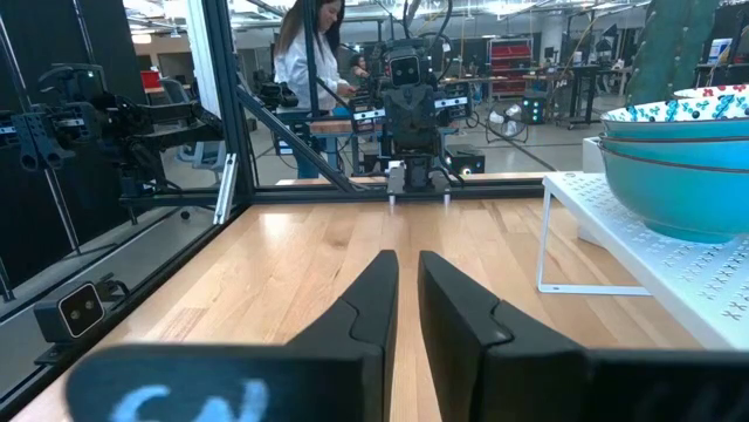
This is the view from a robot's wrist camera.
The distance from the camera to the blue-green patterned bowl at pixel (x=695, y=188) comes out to 21.3 cm.
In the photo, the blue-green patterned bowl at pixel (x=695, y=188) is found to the right of the gripper.
